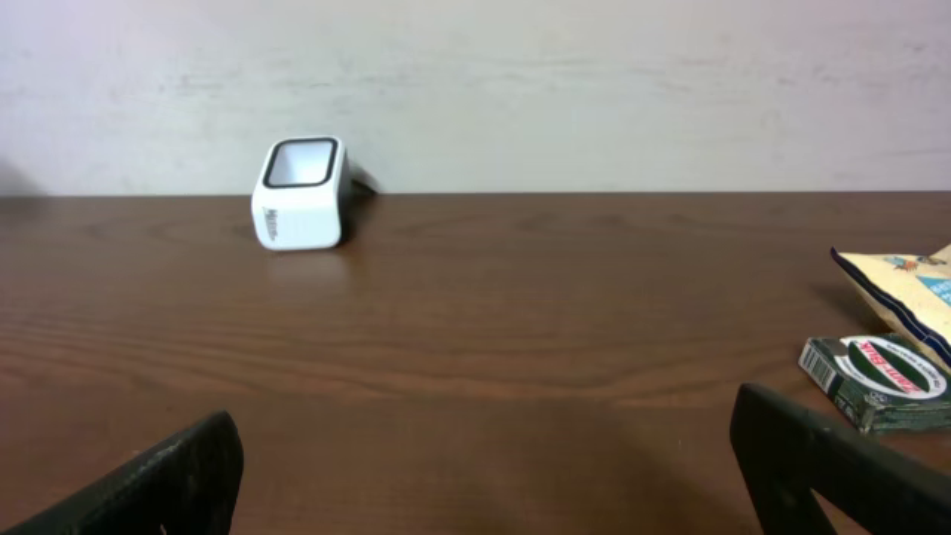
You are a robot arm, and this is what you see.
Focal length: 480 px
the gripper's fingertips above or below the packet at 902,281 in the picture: Below
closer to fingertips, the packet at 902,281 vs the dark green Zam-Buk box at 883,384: The dark green Zam-Buk box
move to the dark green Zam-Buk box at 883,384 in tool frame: 0.244 m right, 0.111 m down and 0.159 m forward
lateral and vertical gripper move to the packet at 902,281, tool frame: 0.300 m right and 0.078 m down
